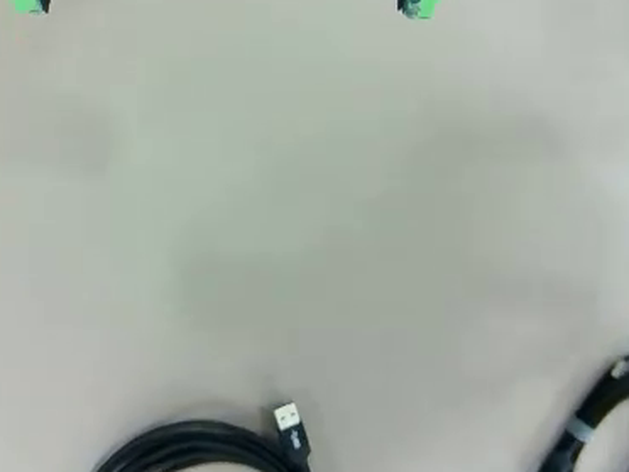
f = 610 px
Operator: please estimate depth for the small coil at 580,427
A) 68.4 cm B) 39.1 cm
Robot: B
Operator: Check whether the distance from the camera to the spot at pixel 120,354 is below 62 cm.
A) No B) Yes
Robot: B
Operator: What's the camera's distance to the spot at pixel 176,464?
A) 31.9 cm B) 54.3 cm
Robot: A
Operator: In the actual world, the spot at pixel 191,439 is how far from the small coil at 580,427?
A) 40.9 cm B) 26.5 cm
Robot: B
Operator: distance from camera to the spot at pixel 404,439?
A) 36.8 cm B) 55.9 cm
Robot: A
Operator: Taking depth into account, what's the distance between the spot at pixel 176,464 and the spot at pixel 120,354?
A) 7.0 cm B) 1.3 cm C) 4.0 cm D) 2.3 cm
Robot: A
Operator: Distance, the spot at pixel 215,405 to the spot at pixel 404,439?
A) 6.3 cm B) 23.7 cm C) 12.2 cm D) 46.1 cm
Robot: C
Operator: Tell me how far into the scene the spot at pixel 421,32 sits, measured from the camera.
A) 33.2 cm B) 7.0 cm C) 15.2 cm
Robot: A
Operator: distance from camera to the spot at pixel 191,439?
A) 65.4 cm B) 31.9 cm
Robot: B
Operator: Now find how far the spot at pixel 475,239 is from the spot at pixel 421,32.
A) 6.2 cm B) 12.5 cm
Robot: B
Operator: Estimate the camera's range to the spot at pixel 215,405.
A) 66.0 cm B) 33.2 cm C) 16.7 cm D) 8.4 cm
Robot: B
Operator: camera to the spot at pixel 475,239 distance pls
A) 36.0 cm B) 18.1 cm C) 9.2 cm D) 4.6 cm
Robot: A
